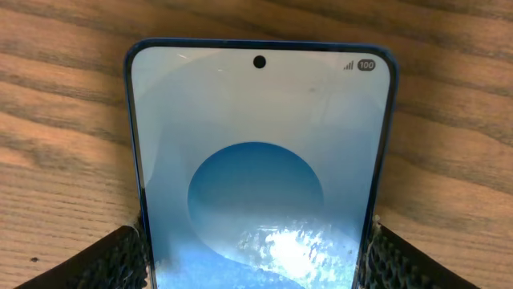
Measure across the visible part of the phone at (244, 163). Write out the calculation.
Real size: about 8.1 cm
Endpoints: (135, 163), (382, 163)
Apparent size = 382 - 135 = 247 px
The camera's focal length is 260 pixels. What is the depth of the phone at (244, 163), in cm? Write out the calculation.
Distance from the camera = focal length * real size / apparent size = 260 * 8.1 / 247 = 8.5 cm
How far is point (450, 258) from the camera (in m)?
0.10
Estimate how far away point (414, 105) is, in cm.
8.2
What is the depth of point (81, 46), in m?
0.08
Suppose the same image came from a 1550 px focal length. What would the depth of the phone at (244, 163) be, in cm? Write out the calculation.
Distance from the camera = focal length * real size / apparent size = 1550 * 8.1 / 247 = 50.8 cm
